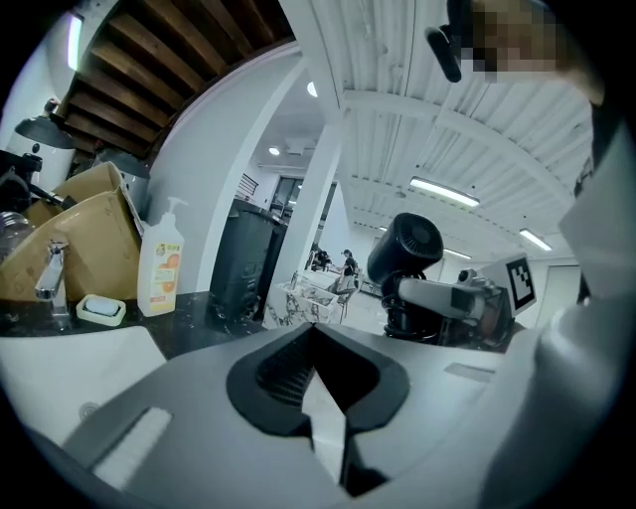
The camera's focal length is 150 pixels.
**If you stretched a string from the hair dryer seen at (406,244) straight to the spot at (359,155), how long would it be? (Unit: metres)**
roughly 2.691 metres

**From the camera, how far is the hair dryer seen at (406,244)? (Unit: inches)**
roughly 5.8 inches

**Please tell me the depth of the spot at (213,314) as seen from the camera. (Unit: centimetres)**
roughly 40.1 centimetres

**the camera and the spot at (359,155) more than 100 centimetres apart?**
yes

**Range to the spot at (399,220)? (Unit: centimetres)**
roughly 15.8 centimetres

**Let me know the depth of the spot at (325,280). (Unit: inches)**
roughly 82.2 inches

